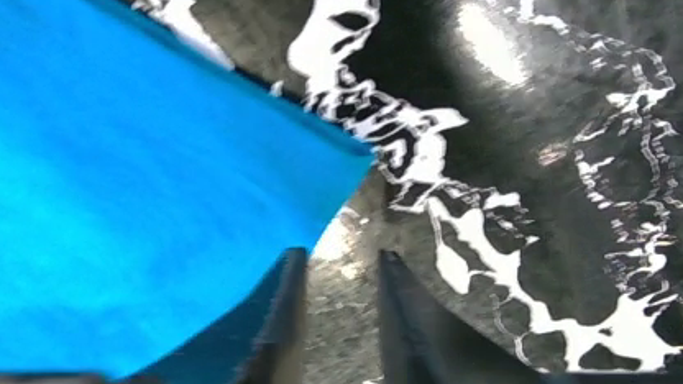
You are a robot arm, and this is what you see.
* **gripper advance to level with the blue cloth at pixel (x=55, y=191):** 19 millimetres
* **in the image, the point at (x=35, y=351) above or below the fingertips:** below
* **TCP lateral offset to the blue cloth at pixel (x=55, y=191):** left by 70 millimetres
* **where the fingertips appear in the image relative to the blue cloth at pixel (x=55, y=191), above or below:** below
